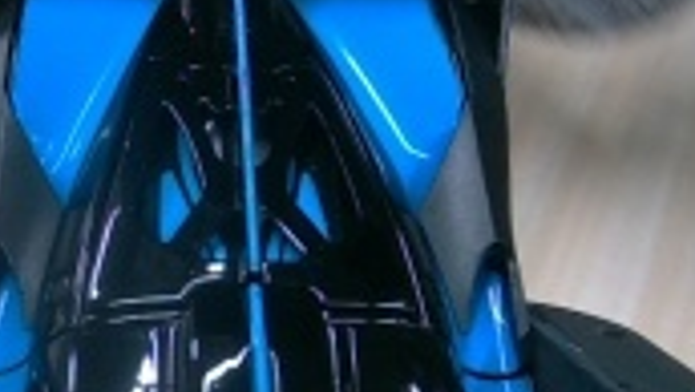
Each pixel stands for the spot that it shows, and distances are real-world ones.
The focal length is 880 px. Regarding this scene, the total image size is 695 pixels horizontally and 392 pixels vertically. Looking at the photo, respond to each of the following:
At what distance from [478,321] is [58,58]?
0.051 meters

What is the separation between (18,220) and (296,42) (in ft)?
0.117

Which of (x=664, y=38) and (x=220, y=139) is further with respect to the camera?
(x=664, y=38)

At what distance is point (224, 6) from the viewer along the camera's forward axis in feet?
0.322

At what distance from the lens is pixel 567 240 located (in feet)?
0.803

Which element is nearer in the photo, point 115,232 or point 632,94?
point 115,232

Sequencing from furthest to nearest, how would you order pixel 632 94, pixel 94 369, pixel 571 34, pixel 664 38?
pixel 664 38 > pixel 632 94 > pixel 571 34 > pixel 94 369

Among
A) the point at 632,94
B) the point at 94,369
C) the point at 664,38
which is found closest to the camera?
the point at 94,369

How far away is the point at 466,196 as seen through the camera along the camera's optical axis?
95 millimetres

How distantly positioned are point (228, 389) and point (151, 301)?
0.039 ft

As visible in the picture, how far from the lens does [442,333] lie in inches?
3.53

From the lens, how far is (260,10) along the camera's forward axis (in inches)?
3.89

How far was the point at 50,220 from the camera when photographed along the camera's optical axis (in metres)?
0.087

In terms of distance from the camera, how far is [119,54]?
9.4cm

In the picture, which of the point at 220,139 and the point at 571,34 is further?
the point at 571,34

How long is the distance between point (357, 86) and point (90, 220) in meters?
0.032

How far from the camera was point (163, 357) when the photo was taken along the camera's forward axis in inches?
3.30

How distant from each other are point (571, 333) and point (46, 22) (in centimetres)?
6.2

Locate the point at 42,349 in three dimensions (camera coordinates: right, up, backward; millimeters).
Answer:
(-30, -15, -83)

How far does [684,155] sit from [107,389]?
0.231 metres

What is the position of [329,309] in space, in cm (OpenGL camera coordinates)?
(-0.2, -1.1, -8.9)

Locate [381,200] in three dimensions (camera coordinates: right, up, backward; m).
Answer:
(0.003, -0.001, -0.094)

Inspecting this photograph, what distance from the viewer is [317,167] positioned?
0.312 feet
